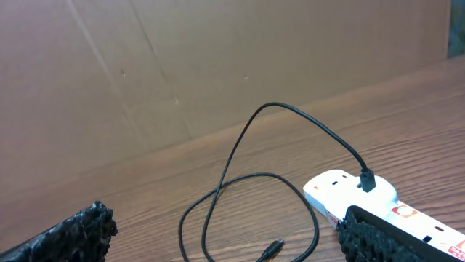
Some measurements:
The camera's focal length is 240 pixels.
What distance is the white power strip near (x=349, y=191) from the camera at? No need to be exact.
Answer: 257mm
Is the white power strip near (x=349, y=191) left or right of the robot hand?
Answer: right
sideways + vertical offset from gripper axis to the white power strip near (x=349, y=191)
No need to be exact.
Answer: 130mm to the right, 97mm down
